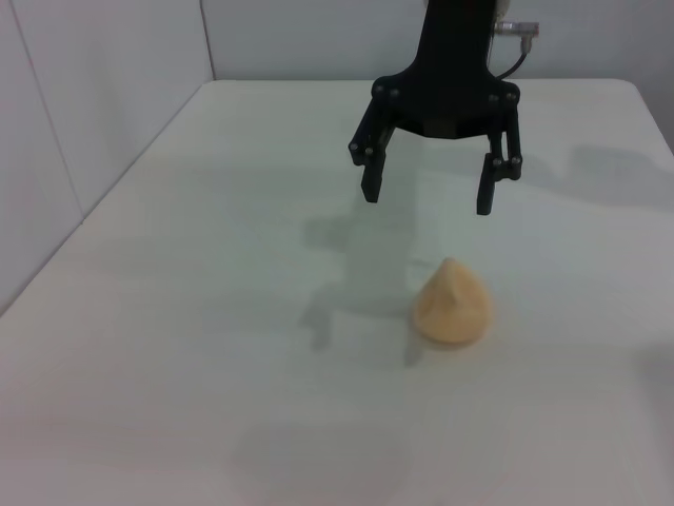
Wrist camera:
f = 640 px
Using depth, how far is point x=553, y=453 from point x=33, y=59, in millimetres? Estimated: 507 millimetres.
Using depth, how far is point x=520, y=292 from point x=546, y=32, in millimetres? Estimated: 489 millimetres.
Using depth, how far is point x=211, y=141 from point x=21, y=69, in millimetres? Estimated: 263 millimetres.
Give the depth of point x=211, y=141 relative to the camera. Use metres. It's roughly 0.774 metres from the lens.
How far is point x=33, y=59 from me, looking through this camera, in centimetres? 55.0 centimetres, roughly.
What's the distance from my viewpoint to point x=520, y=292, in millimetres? 519 millimetres.
